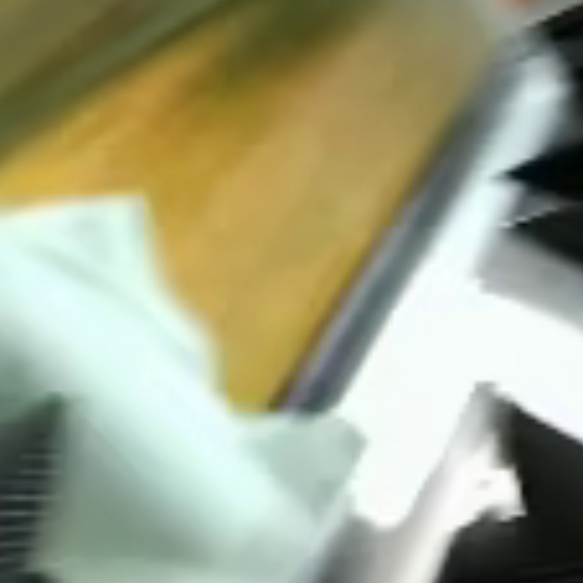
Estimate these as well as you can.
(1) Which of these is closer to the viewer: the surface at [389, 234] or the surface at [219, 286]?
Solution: the surface at [219, 286]
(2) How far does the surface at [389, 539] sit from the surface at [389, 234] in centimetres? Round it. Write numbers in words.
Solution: twenty-two centimetres
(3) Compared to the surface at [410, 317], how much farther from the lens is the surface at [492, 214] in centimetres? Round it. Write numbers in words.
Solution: twelve centimetres
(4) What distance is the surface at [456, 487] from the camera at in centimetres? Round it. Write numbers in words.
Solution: seventy-nine centimetres
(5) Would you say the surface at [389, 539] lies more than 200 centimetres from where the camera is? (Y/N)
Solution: N
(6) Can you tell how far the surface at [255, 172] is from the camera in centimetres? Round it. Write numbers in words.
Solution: seventy-seven centimetres
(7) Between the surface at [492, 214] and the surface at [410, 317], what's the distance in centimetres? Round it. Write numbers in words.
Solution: sixteen centimetres
